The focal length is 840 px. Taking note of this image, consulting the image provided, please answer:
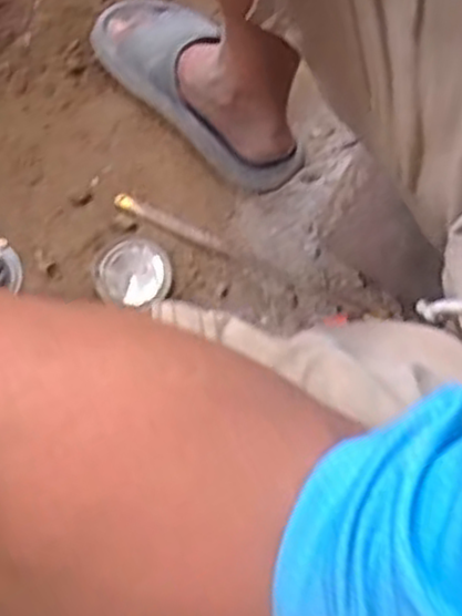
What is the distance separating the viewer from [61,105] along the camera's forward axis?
2.989 ft

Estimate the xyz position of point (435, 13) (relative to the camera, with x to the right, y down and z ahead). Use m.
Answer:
(0.112, -0.162, 0.455)

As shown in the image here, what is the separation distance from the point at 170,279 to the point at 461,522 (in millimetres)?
651

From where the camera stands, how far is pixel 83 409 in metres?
0.238

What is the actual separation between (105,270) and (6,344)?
58.3cm

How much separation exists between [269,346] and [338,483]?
0.123 metres

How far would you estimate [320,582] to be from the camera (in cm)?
22.8

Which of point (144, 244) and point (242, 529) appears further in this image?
point (144, 244)

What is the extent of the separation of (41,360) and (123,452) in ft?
0.120

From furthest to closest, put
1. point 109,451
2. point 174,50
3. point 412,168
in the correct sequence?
point 174,50 → point 412,168 → point 109,451

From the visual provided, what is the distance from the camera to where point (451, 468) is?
221 mm

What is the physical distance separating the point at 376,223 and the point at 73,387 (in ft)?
1.623

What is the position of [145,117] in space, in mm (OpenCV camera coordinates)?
(-93, -208, 896)

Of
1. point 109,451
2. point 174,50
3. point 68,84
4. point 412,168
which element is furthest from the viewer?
point 68,84

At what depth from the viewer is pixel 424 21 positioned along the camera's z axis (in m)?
0.459

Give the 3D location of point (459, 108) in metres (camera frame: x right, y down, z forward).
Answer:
(0.132, -0.116, 0.487)

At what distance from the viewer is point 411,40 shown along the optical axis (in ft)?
1.544

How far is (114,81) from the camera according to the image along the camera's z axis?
0.917 metres

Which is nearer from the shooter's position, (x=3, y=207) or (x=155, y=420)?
(x=155, y=420)

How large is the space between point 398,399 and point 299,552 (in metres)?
0.154

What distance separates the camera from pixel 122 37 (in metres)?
0.897

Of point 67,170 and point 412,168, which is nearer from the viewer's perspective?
point 412,168

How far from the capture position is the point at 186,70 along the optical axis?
831mm
